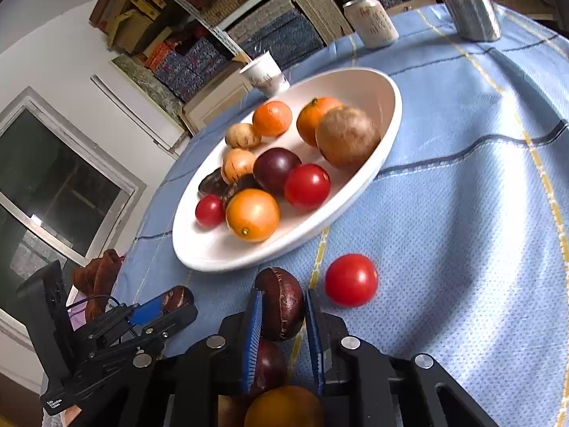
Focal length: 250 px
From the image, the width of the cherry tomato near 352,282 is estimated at 1.0 in.
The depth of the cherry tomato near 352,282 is 4.3 in.
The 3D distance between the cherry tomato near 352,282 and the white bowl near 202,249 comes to 6.0 in.
